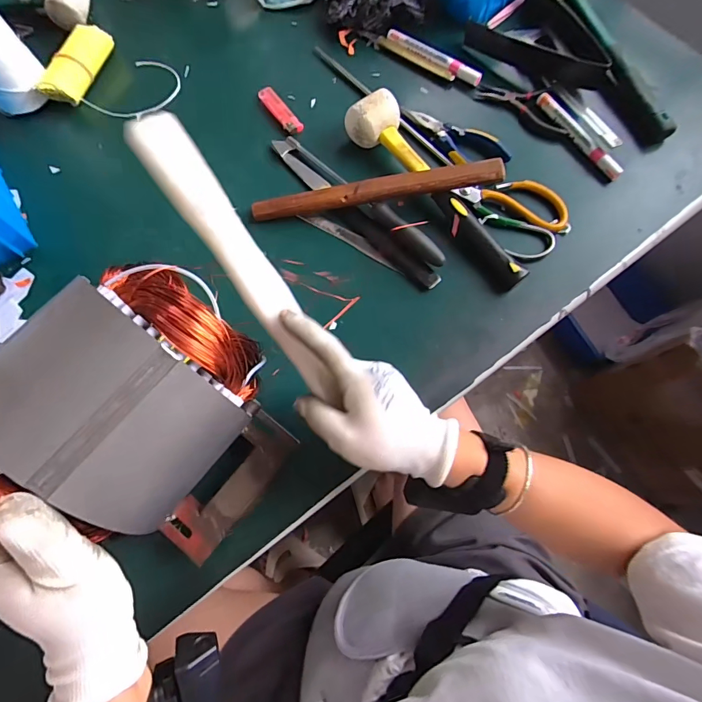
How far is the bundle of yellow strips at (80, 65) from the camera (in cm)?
54.0
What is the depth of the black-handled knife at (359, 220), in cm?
47.9
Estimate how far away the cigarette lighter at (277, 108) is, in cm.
53.3
